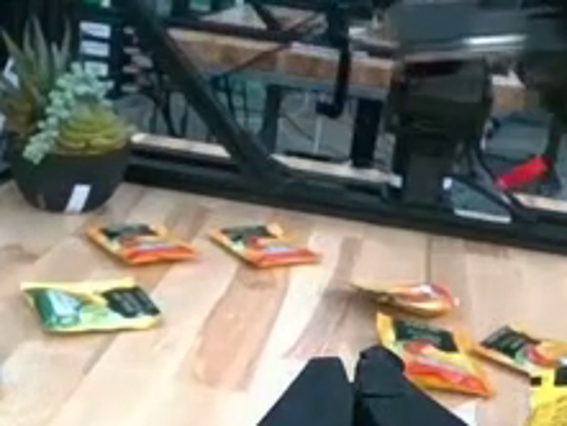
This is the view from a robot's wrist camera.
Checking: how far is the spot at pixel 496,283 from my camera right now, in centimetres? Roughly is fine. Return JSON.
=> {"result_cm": 66}
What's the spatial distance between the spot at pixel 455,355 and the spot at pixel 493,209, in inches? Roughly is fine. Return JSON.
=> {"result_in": 12}
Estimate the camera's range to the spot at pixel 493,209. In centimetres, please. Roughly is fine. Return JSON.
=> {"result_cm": 79}
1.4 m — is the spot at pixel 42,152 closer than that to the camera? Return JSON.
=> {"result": true}
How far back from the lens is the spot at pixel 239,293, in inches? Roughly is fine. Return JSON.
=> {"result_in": 23}
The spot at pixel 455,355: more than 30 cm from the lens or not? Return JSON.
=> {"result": true}
